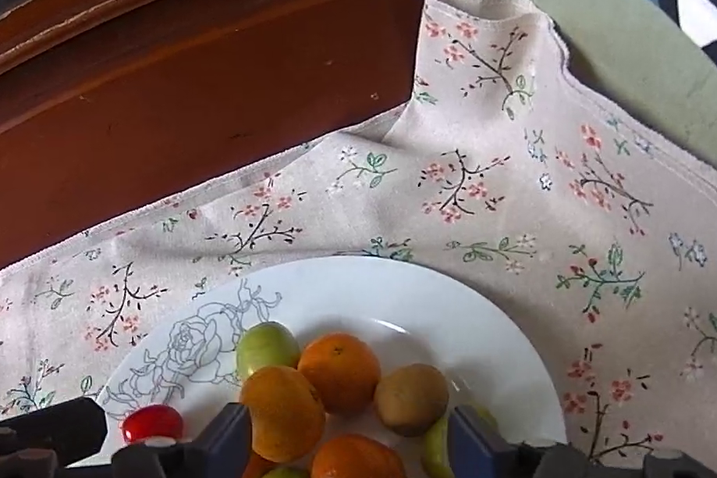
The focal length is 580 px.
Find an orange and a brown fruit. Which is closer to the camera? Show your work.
Orange: pixel (356, 476), depth ≈ 18.4 cm
Brown fruit: pixel (413, 394), depth ≈ 20.5 cm
Comparison: 18.4 < 20.5
Closer to the camera: orange
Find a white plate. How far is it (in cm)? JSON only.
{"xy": [413, 313], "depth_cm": 25.2}
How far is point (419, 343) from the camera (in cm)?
24.4
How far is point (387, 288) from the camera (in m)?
0.263
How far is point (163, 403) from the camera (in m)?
0.251
